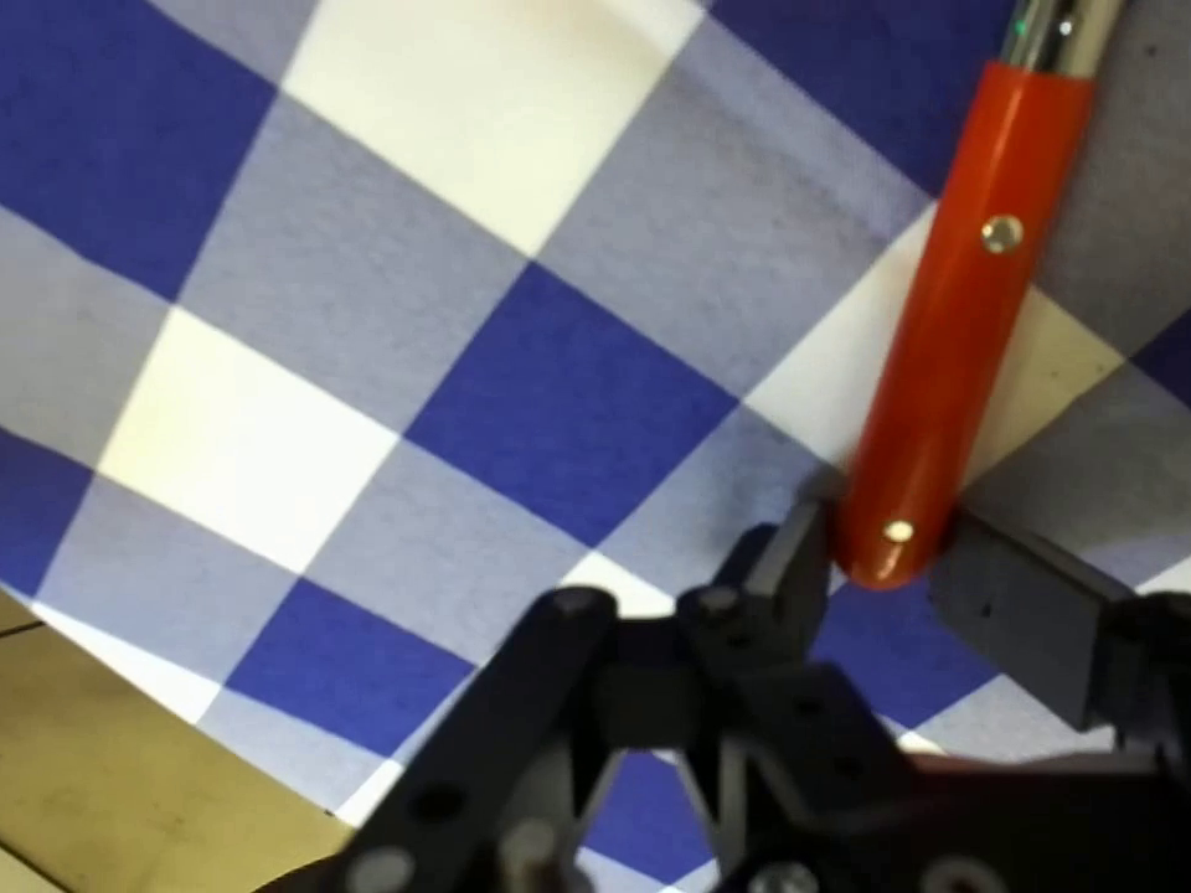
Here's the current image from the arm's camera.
[request] The red handle — how wide is it in reality? Tell me briefly.
[reply] Around 16 mm across.
[request] Give me the longest visible dimension of the red handle. Tell me briefly.
[reply] About 87 mm.
